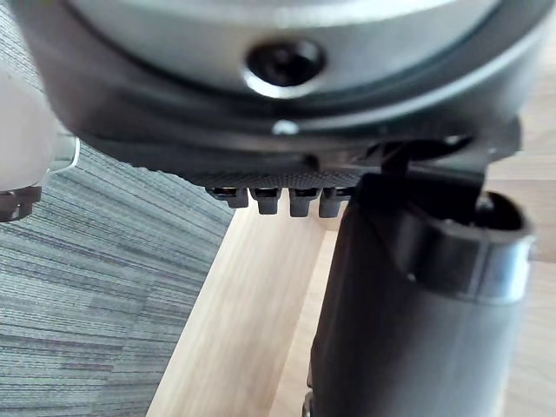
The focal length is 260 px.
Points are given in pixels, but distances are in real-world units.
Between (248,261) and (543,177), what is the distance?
0.553 metres

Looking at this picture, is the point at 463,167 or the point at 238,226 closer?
the point at 463,167

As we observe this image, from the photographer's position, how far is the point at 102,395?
494 mm

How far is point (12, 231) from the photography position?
0.375 metres

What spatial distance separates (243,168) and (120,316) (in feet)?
1.884

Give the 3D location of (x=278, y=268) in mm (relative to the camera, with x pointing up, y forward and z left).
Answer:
(-125, 732, 31)

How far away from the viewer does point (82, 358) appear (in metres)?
0.462

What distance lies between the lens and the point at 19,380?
1.299 feet

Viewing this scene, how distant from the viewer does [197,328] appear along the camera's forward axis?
58.6 centimetres

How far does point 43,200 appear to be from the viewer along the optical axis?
39.8 cm

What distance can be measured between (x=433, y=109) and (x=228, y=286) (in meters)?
0.611

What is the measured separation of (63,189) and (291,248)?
52.3cm

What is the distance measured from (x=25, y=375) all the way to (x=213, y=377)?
33.7cm

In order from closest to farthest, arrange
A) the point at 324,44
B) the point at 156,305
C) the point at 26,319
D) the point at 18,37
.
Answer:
the point at 324,44
the point at 18,37
the point at 26,319
the point at 156,305

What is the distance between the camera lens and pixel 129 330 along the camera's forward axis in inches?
20.47

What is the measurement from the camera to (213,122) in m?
0.049

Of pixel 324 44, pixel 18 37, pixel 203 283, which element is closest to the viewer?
pixel 324 44

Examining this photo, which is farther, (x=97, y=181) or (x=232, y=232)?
(x=232, y=232)

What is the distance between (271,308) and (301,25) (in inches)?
29.39

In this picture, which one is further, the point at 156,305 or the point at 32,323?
the point at 156,305

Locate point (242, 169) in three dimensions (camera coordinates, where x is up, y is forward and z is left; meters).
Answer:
(0.014, 0.065, 0.012)

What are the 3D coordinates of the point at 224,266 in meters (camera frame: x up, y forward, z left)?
(-0.102, 0.623, 0.156)

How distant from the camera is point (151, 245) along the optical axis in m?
0.533
